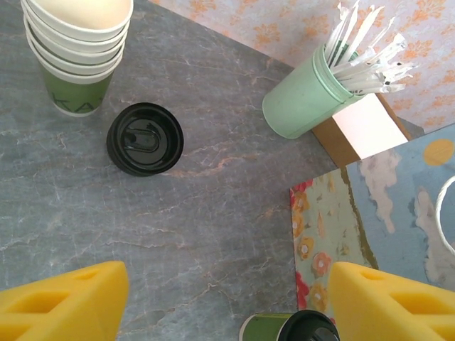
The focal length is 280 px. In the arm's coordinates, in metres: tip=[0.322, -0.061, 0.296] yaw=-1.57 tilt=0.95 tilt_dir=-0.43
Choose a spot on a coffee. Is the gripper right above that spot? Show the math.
Coffee: at (291, 328)
Spot straight below the gripper: (109, 279)
Gap right in the image ≈ 0.175 m
Gap up in the image ≈ -0.050 m
Image right, in the arm's axes = (cos(yaw), sin(yaw)) = (cos(-1.57), sin(-1.57)) = (0.001, -1.000)
Image up, in the arm's axes = (-sin(yaw), cos(yaw)) = (1.000, 0.001)
Move = gap right · image right + gap up · image up = 0.175 · (0.001, -1.000) + (-0.050) · (1.000, 0.001) = (-0.050, -0.175) m
Target = tip + move = (0.322, -0.061) + (-0.050, -0.175) = (0.272, -0.236) m
Length of the move = √((-0.050)² + (-0.175)²) = 0.182 m
Lined up (within 0.02 m)? 0.182 ≥ 0.02, so no
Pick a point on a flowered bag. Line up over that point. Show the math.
Flowered bag: at (370, 213)
Spot straight below the gripper: (109, 279)
Gap right in the image ≈ 0.280 m
Gap up in the image ≈ 0.076 m
Image right, in the arm's axes = (cos(yaw), sin(yaw)) = (cos(-1.57), sin(-1.57)) = (0.001, -1.000)
Image up, in the arm's axes = (-sin(yaw), cos(yaw)) = (1.000, 0.001)
Move = gap right · image right + gap up · image up = 0.280 · (0.001, -1.000) + 0.076 · (1.000, 0.001) = (0.076, -0.280) m
Target = tip + move = (0.322, -0.061) + (0.076, -0.280) = (0.398, -0.341) m
Length of the move = √(0.076² + (-0.280)²) = 0.290 m
Lined up to begin with (within 0.02 m)? 0.290 ≥ 0.02, so no
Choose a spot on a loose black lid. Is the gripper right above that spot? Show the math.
Loose black lid: at (145, 138)
Spot straight below the gripper: (109, 279)
Gap right in the image ≈ 0.015 m
Gap up in the image ≈ 0.168 m
Image right, in the arm's axes = (cos(yaw), sin(yaw)) = (cos(-1.57), sin(-1.57)) = (0.001, -1.000)
Image up, in the arm's axes = (-sin(yaw), cos(yaw)) = (1.000, 0.001)
Move = gap right · image right + gap up · image up = 0.015 · (0.001, -1.000) + 0.168 · (1.000, 0.001) = (0.168, -0.015) m
Target = tip + move = (0.322, -0.061) + (0.168, -0.015) = (0.490, -0.076) m
Length of the move = √(0.168² + (-0.015)²) = 0.169 m
Lined up (within 0.02 m)? 0.169 ≥ 0.02, so no
